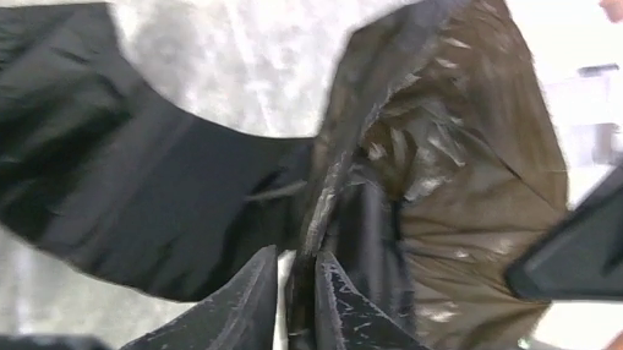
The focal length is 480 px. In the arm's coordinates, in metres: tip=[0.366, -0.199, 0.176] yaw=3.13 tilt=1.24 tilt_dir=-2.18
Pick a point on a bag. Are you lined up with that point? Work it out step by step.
Bag: at (464, 127)
Spot straight below the gripper: (22, 240)
Error right in the image ≈ 0.076 m
Error up in the image ≈ 0.051 m
Image right, in the arm's axes = (cos(yaw), sin(yaw)) = (cos(3.13), sin(3.13)) = (-1.000, 0.012)
Image up, in the arm's axes = (-sin(yaw), cos(yaw)) = (-0.012, -1.000)
Move = error right × image right + error up × image up = 0.076 × (-1.000, 0.012) + 0.051 × (-0.012, -1.000) = (-0.077, -0.050) m
New position = tip + move = (0.366, -0.199) + (-0.077, -0.050) = (0.289, -0.249) m
Length of the move = √((-0.077)² + (-0.050)²) = 0.092 m
Lined up (within 0.02 m)? 0.092 ≥ 0.02, so no
